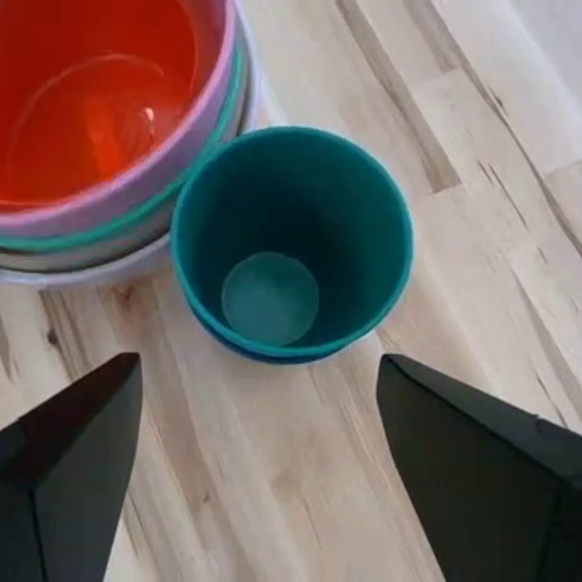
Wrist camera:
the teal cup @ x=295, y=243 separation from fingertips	17 cm
